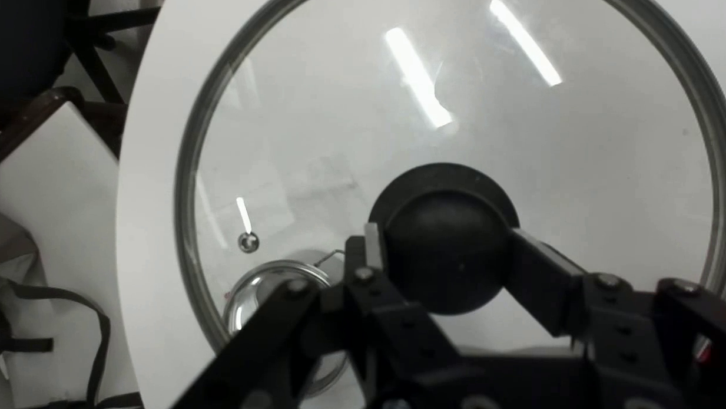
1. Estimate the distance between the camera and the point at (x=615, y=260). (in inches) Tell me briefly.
Roughly 13.0in from the viewpoint.
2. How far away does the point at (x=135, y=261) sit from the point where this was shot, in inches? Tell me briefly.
16.7in, roughly.
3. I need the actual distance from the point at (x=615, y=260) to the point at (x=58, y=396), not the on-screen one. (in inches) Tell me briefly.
31.2in or so.
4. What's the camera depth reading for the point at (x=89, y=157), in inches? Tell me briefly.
Looks like 23.2in.
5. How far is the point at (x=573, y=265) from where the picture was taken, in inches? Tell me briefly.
Maybe 5.2in.
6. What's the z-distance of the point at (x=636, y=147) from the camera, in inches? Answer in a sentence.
It's about 12.7in away.
